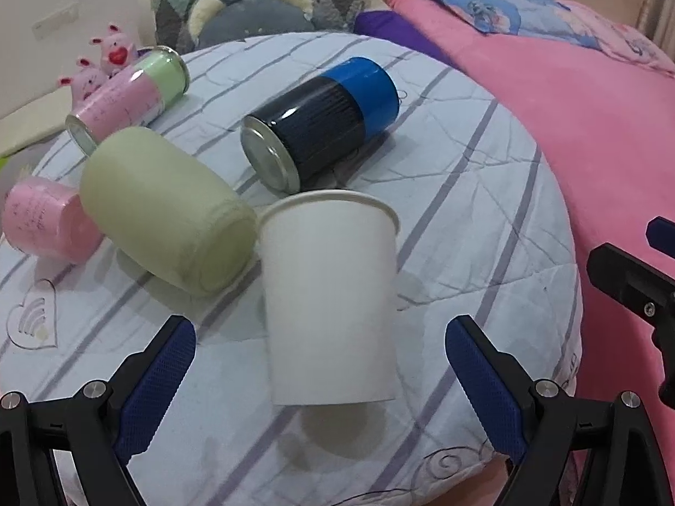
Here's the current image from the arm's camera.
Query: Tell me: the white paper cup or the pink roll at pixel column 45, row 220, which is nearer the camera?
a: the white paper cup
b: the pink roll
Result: a
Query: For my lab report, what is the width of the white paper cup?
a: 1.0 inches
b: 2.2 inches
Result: b
